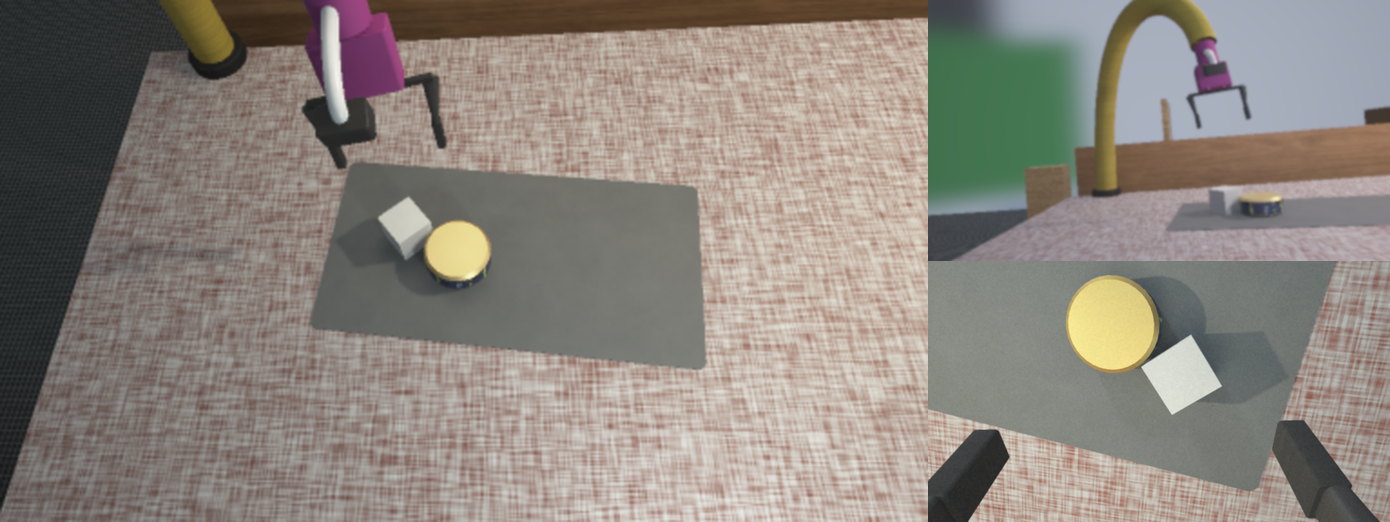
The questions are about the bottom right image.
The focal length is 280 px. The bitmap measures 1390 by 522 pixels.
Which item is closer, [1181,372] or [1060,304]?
[1181,372]

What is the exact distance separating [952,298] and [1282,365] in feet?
1.124

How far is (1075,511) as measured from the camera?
335mm

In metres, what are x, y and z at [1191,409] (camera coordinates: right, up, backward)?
(0.033, -0.019, -0.290)

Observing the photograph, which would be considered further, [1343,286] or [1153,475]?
[1153,475]

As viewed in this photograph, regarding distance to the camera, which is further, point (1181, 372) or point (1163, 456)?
point (1163, 456)

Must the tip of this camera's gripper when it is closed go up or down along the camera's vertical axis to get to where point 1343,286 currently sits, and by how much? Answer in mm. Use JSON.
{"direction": "up", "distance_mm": 112}

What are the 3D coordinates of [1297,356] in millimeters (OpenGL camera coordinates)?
(132, 33, -267)

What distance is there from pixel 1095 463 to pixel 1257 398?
19.0cm

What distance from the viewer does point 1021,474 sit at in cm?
33.2

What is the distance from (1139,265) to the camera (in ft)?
0.869

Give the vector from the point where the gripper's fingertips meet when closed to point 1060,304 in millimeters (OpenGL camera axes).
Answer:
(-92, 105, -179)

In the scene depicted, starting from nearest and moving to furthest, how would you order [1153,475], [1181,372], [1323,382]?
[1181,372] < [1323,382] < [1153,475]

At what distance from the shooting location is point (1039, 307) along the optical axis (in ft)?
0.933

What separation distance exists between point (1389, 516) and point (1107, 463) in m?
0.304

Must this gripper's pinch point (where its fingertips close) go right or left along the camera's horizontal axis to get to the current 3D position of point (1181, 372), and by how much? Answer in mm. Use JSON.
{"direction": "right", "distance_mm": 27}

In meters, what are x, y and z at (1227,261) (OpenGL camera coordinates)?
(0.062, 0.119, -0.255)

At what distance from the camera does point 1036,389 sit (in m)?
0.304

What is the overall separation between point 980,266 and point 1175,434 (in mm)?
262

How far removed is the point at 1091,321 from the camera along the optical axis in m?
0.246

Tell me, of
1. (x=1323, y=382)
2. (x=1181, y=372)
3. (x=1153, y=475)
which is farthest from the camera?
(x=1153, y=475)

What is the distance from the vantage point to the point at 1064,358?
0.293m

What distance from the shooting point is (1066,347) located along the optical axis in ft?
0.953

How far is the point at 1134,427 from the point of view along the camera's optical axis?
0.301 meters

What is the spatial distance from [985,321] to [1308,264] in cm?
32.1

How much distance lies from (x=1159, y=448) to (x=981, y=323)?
0.230 m

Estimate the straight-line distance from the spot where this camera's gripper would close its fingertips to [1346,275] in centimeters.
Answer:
25.7
